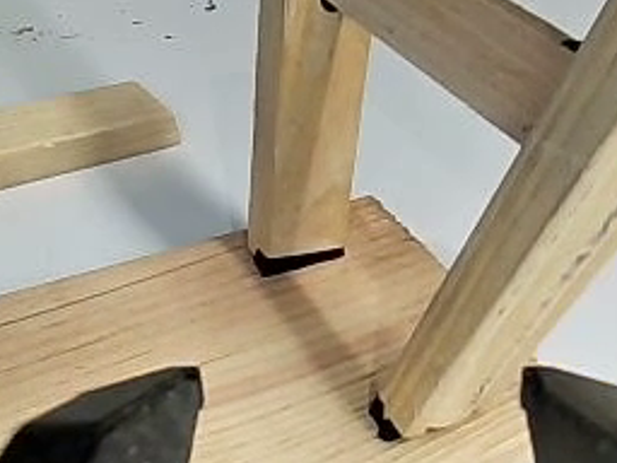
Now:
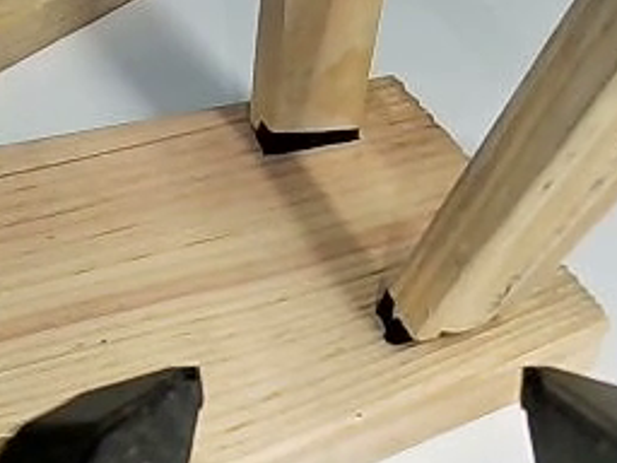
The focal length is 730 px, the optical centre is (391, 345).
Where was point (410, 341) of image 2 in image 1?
[401, 438]
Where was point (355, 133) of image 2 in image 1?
[341, 251]
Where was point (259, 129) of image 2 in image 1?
[256, 255]
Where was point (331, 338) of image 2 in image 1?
[331, 440]
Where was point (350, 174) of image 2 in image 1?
[339, 289]
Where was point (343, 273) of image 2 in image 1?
[338, 379]
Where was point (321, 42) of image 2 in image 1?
[307, 181]
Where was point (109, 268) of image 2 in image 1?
hidden
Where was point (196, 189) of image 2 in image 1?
[204, 314]
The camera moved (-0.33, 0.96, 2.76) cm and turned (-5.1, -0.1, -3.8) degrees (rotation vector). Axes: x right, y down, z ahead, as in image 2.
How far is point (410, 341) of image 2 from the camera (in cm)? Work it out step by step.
Same point in image 1: (401, 438)
Lens distortion: small
Corrected for the turn = (401, 438) rotated by (5.1, 0.1, 3.8) degrees = (398, 373)
Disparity in y = 373 - 341 = 32 px
Pixels from centre = 373 - 345 = 28 px
Depth = (focal length * move down - pixels from centre * move ahead) / disparity = (730 * 0.96 - 28 * 2.76) / 32 = (700.8 - 77.28) / 32 = 623.52 / 32 = 19.5 cm
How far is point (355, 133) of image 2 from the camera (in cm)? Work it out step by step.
Same point in image 1: (341, 251)
Lens distortion: small
Corrected for the turn = (341, 251) rotated by (5.1, 0.1, 3.8) degrees = (350, 181)
Disparity in y = 181 - 133 = 48 px
Pixels from centre = 181 - 345 = -164 px
Depth = (focal length * move down - pixels from centre * move ahead) / disparity = (730 * 0.96 - (-164) * 2.76) / 48 = (700.8 - (-452.64)) / 48 = 1153.44 / 48 = 24.0 cm
